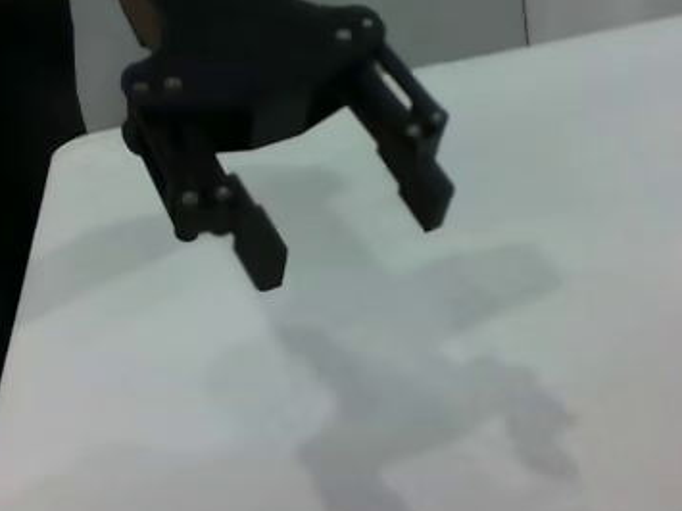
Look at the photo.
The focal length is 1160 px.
The camera is separated from point <168, 323> by 0.533 m.
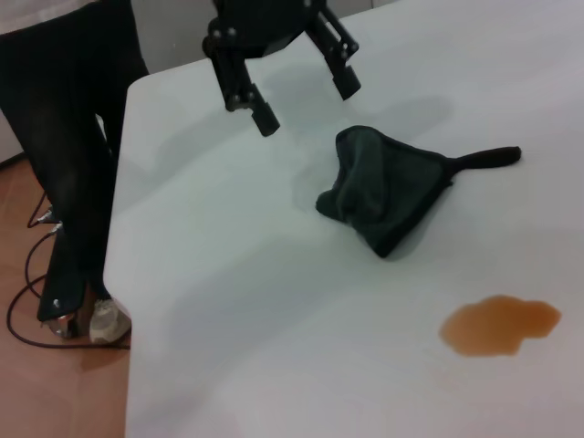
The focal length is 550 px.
The camera is separated from point <145, 334> by 0.360 m.
